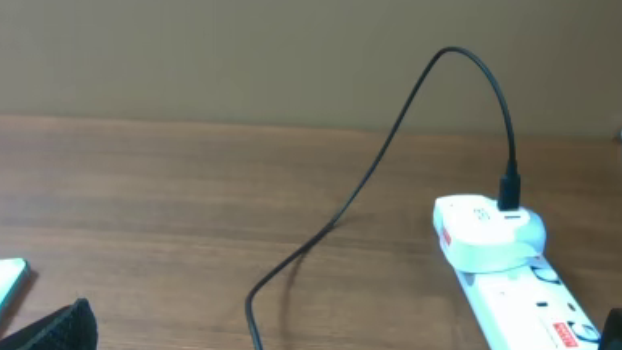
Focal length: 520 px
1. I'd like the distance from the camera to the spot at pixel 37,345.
8.2 centimeters.
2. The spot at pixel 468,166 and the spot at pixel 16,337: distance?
52.1 centimeters.
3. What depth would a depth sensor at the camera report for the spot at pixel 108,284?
39.9 centimeters.
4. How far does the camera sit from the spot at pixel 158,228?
46.4 centimeters.
